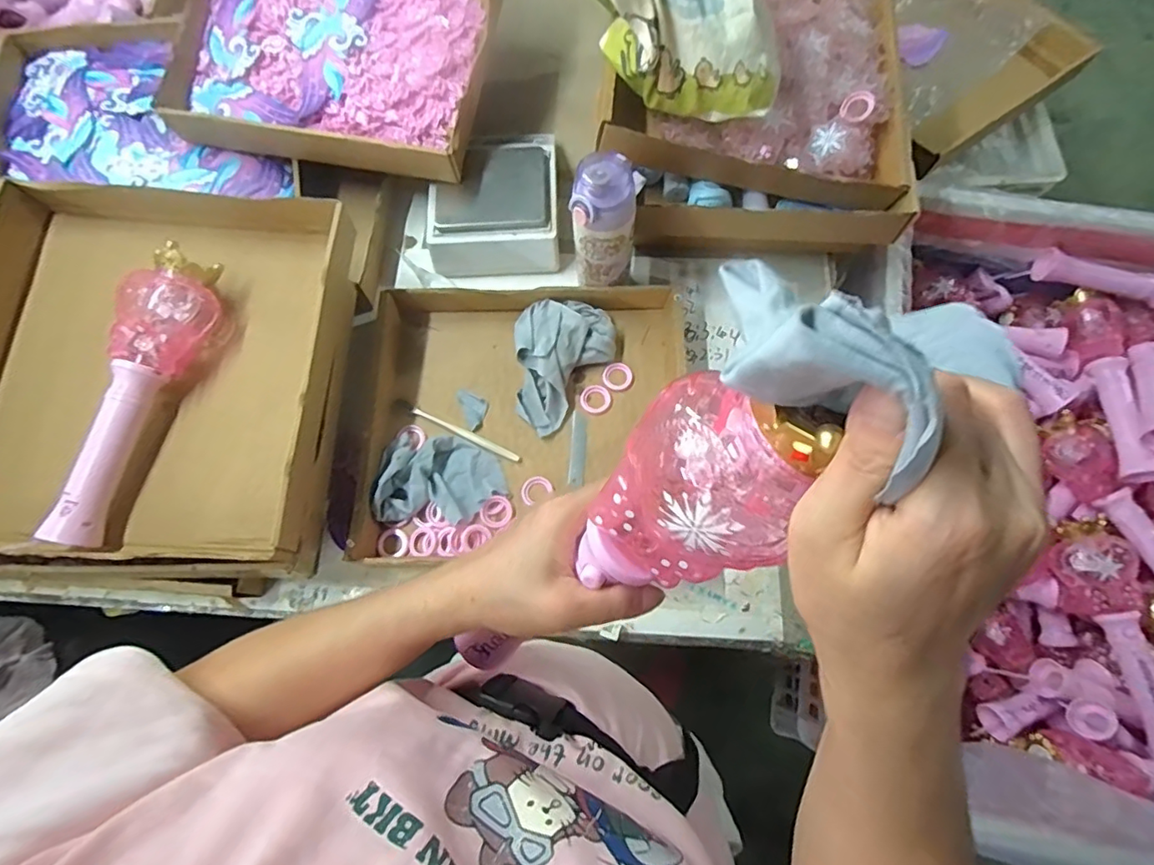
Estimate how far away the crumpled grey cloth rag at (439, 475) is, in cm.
65.9
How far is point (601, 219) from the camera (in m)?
0.604
